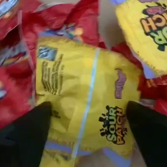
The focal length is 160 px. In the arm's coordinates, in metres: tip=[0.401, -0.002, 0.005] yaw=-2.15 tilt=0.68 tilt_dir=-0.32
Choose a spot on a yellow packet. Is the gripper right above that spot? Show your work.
Yellow packet: pixel (86, 100)
Where the gripper would land: (90, 105)
Error right in the picture ≈ -0.001 m
Error up in the picture ≈ 0.001 m
Picture right, in the arm's axes = (cos(yaw), sin(yaw)) = (cos(-2.15), sin(-2.15)) = (-0.547, -0.837)
Picture up, in the arm's axes = (-sin(yaw), cos(yaw)) = (0.837, -0.547)
Move = error right * picture right + error up * picture up = -0.001 * (-0.547, -0.837) + 0.001 * (0.837, -0.547) = (0.001, 0.000) m
New position = tip + move = (0.401, -0.002) + (0.001, 0.000) = (0.402, -0.002) m
Length of the move = sqrt(0.001^2 + 0.000^2) = 0.001 m
Lined up (within 0.02 m)? 0.001 < 0.02, so yes
